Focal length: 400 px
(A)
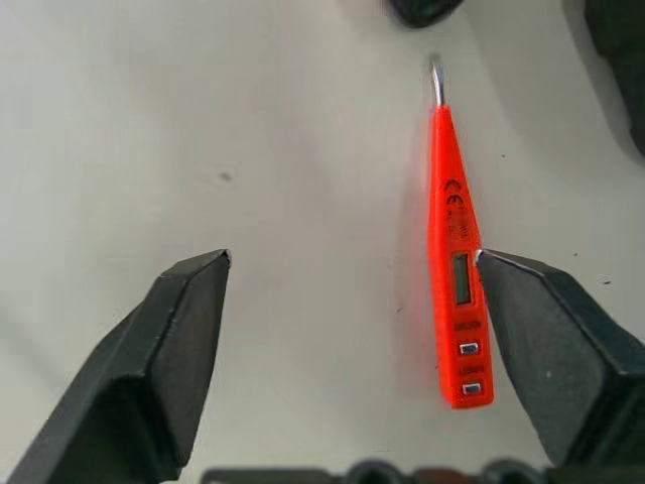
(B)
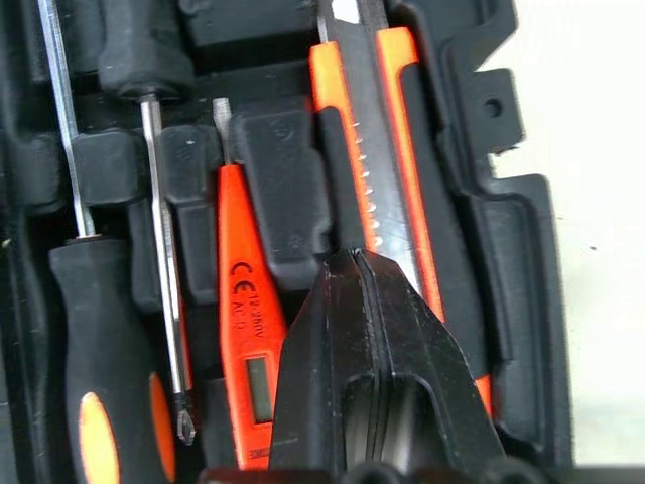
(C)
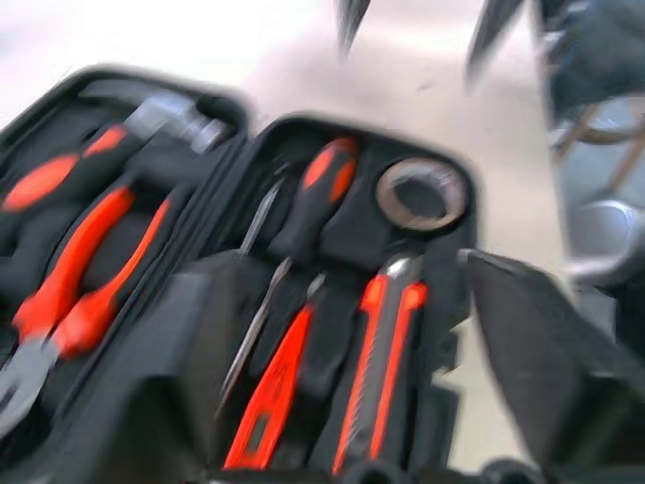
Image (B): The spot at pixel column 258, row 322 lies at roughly 3.8 inches from the camera.
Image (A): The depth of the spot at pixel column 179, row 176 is 4.7 inches.
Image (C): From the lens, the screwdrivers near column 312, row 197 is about 8.2 inches away.
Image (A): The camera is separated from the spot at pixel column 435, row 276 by 5.1 inches.
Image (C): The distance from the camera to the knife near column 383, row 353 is 7.1 inches.
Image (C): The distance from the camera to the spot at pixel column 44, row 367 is 6.3 inches.
